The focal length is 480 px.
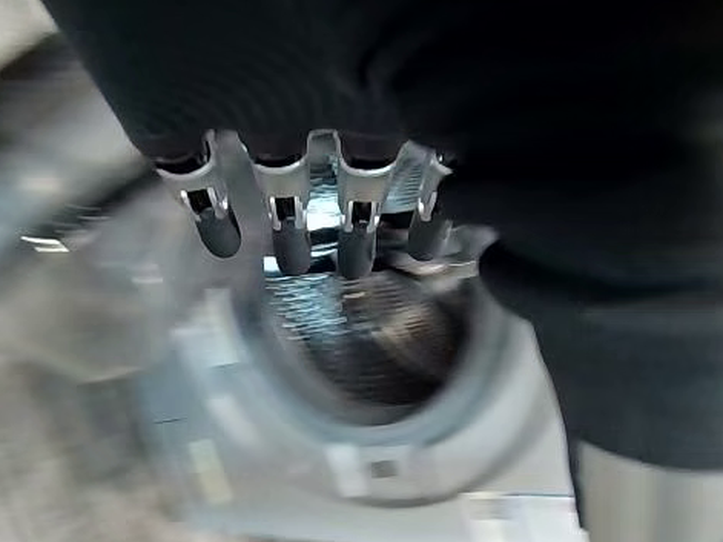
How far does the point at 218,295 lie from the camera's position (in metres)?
0.53

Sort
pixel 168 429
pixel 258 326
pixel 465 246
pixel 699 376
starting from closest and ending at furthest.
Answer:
pixel 699 376 < pixel 465 246 < pixel 258 326 < pixel 168 429

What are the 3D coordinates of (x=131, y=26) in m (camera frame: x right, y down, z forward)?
(-0.030, -0.031, 0.064)

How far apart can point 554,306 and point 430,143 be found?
0.03 metres

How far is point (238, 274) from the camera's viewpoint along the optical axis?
0.52 m

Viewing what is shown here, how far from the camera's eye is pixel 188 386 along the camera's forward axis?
58.5cm

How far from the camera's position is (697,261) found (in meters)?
0.06

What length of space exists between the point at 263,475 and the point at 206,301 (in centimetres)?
22.1

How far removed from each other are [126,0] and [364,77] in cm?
3.0

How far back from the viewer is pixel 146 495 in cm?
64.4

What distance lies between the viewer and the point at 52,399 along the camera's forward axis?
23.23 inches

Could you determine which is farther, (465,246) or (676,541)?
(465,246)

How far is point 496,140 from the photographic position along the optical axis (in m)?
0.06

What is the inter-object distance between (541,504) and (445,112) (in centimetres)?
42.2

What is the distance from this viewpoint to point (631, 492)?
7.1 cm

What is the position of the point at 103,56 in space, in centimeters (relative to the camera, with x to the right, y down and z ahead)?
(-3.6, -3.0, 6.9)

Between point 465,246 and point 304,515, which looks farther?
point 304,515

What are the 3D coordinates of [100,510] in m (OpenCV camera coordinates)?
(-0.352, 0.322, 0.591)

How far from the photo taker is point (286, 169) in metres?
0.14

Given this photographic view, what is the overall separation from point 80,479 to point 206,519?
17.6 cm

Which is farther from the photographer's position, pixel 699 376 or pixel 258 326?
pixel 258 326

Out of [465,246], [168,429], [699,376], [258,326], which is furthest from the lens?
[168,429]
